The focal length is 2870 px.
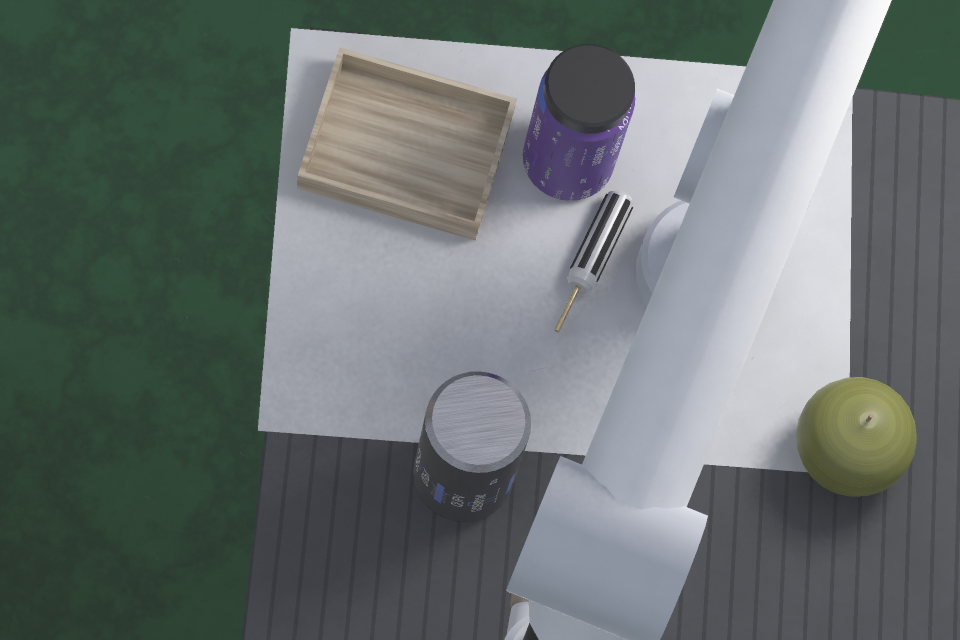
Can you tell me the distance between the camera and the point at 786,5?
1439 millimetres

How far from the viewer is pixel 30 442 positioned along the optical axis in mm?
2778

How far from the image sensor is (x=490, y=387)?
1.78 metres

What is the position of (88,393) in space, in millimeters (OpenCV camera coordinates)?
(-382, 72, 2799)

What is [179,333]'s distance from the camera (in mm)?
2828

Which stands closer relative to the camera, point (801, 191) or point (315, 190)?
point (801, 191)

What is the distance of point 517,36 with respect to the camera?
2966mm

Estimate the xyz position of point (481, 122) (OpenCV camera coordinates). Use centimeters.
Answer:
(0.1, -13.6, 197.3)

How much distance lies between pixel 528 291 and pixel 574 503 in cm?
57.3

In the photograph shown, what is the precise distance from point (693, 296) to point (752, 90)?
0.365 ft

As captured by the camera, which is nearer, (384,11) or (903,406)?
(903,406)

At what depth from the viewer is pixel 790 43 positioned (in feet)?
4.69

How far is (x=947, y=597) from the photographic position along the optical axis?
1892 mm

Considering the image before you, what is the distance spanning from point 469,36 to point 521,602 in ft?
4.46

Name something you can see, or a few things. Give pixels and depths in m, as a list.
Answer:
- can [471,446]: 1.770 m
- jar [579,122]: 1.842 m

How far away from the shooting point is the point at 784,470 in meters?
1.91

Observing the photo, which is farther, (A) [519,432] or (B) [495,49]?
(B) [495,49]

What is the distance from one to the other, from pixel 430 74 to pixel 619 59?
0.16m
